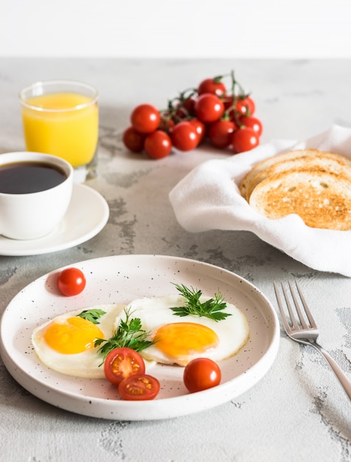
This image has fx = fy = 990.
Q: i need the depth for the fried egg at pixel (186, 331)
No need to be exact.
A: Roughly 751 millimetres
Q: Length of the straight line joining the egg yolk at pixel (184, 339) and the dill sprig at pixel (200, 306)? No need to be exact.
A: Roughly 47 millimetres
Q: Distance of the glass of orange juice at pixel (63, 122) from the lens? No need to be exact.
A: Roughly 1067 millimetres
